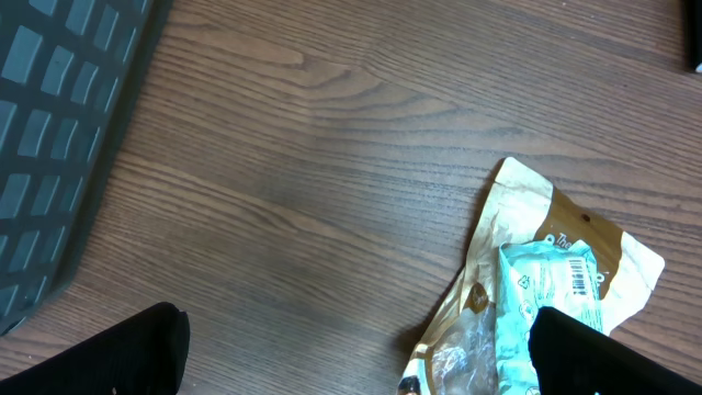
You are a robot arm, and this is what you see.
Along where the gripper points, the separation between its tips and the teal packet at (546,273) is 12.1 cm.
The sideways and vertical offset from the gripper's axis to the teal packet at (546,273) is 13.1 cm to the right and 7.7 cm down.
